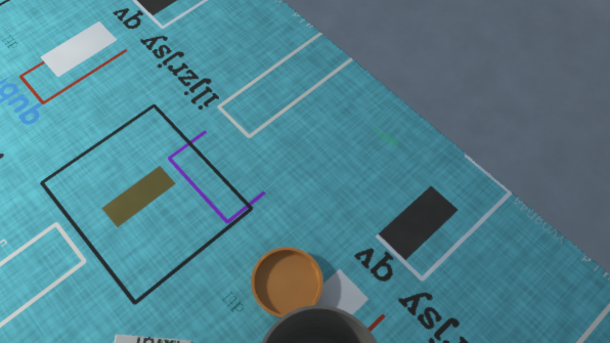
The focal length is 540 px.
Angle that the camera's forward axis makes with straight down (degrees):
27
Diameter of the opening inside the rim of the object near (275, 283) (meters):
0.053
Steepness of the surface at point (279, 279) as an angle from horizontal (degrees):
0
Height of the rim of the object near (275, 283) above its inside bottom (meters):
0.007
